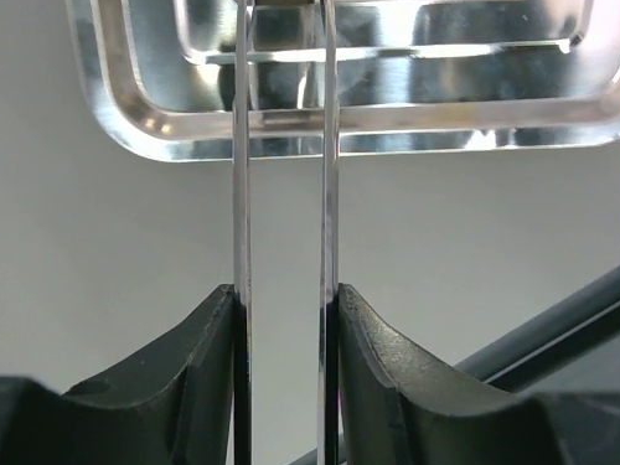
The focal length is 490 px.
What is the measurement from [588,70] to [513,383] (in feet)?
0.585

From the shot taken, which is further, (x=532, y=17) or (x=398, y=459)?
(x=532, y=17)

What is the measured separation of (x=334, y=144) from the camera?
217mm

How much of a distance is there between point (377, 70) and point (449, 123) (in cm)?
4.1

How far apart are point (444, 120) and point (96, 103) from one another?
0.154m

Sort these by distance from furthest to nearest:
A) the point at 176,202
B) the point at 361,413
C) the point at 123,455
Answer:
the point at 176,202, the point at 361,413, the point at 123,455

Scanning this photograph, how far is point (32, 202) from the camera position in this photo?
0.228 meters

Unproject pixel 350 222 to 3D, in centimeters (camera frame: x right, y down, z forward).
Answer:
(2.0, -0.5, 24.4)

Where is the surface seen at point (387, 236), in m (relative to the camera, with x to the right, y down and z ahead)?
(0.039, 0.002, 0.249)

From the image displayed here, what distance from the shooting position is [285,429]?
29.6 cm

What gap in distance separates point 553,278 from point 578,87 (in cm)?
10.0

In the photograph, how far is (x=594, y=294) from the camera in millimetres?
274

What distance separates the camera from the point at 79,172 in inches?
8.81

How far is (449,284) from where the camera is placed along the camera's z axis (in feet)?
0.862

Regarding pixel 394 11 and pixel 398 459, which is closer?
pixel 398 459

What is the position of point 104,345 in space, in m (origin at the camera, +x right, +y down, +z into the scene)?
(-0.114, 0.063, 0.262)

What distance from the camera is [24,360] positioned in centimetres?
26.3

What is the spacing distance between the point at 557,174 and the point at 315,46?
134mm

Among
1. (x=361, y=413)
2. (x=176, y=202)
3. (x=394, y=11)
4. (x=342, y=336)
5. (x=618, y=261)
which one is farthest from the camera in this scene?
(x=618, y=261)

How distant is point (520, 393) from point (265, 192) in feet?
0.646

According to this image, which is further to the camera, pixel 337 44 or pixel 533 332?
pixel 533 332

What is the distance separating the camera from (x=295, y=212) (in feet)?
0.788

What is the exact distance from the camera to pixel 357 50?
0.692 feet
